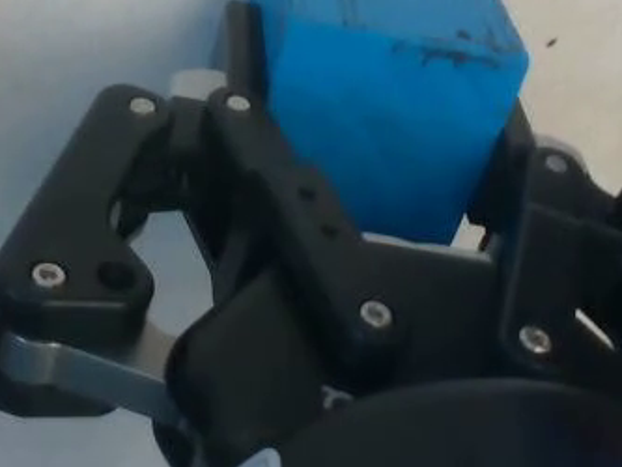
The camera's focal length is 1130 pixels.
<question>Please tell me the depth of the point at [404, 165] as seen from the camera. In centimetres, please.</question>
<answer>The point at [404, 165] sits about 22.7 centimetres away.</answer>
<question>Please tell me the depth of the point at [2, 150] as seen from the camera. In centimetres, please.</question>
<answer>The point at [2, 150] sits about 27.8 centimetres away.</answer>
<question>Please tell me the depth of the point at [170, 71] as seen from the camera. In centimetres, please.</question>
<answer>The point at [170, 71] sits about 27.0 centimetres away.</answer>
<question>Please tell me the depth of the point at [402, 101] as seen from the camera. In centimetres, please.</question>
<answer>The point at [402, 101] sits about 21.6 centimetres away.</answer>
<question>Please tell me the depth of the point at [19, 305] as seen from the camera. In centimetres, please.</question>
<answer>The point at [19, 305] sits about 15.0 centimetres away.</answer>
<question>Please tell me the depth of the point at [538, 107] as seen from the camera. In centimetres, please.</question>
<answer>The point at [538, 107] sits about 28.8 centimetres away.</answer>
